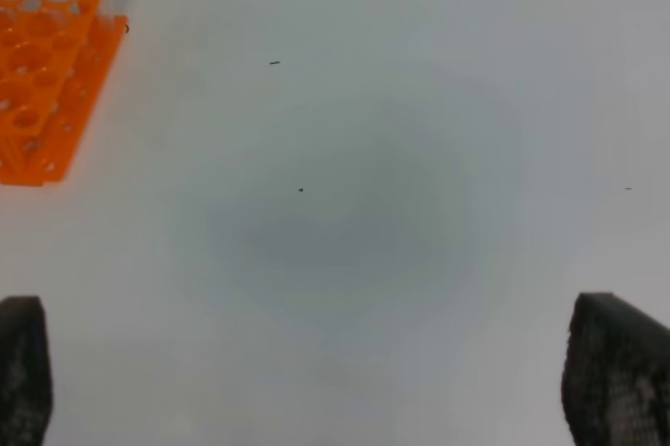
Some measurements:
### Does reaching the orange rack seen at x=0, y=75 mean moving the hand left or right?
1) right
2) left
2

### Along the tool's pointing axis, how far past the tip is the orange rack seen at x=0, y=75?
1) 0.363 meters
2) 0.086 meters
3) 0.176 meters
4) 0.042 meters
1

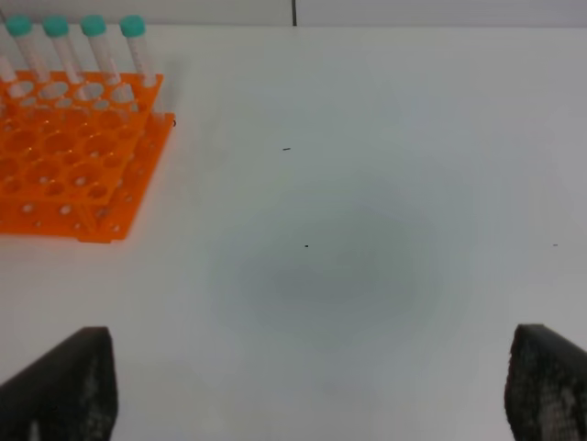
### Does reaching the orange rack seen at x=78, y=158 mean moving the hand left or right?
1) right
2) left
2

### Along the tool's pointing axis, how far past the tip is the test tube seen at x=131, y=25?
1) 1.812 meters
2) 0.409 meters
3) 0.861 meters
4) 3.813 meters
2

